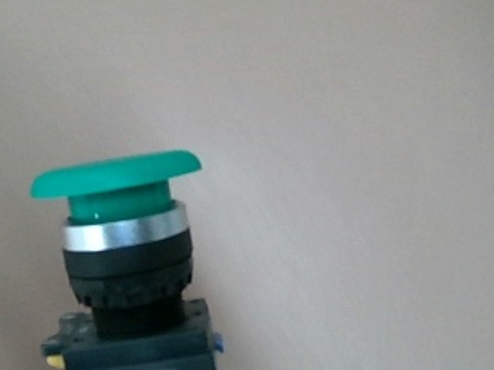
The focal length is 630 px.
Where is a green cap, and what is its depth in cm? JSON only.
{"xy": [127, 187], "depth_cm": 13.4}
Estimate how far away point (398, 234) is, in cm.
31.0
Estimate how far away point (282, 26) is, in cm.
31.4
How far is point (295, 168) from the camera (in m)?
0.310
